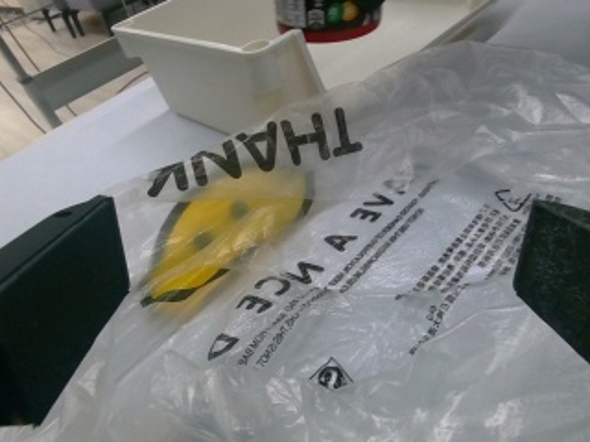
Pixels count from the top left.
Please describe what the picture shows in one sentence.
Two dark gripper jaws are positioned on either side of a translucent plastic bag printed with black text and a yellow design, with a white container and a dark, red-edged object behind it.
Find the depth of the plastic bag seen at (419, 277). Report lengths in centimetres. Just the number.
19
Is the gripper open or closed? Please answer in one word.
Open
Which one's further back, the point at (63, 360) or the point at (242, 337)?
point at (242, 337)
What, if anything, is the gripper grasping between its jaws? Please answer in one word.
Nothing
